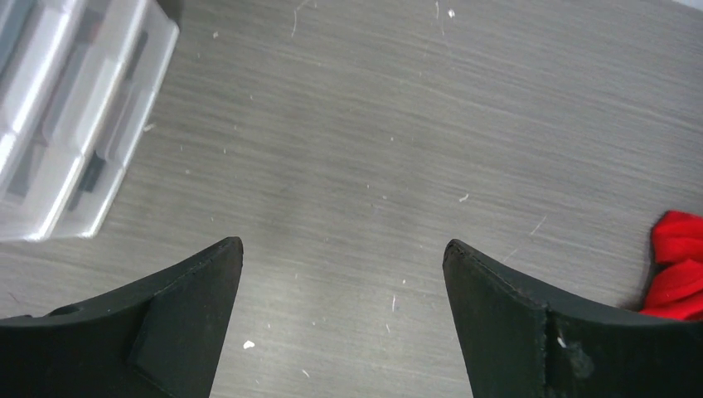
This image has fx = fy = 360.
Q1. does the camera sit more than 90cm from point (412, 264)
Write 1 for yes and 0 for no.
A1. 0

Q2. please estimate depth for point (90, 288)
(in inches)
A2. 13.6in

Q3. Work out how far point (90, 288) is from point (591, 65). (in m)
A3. 0.596m

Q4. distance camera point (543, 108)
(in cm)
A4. 40.9cm

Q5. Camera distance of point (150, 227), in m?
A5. 0.355m

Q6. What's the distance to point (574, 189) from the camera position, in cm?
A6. 40.7cm

